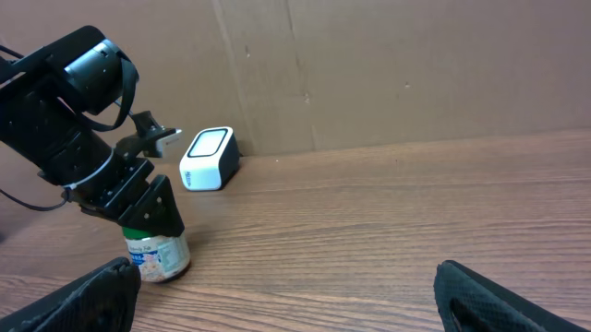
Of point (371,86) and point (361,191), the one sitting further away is point (371,86).
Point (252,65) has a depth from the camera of 60.8cm.
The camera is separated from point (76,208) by 64.0cm.
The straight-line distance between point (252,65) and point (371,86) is 24.1cm.
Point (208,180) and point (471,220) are 43.5cm apart.
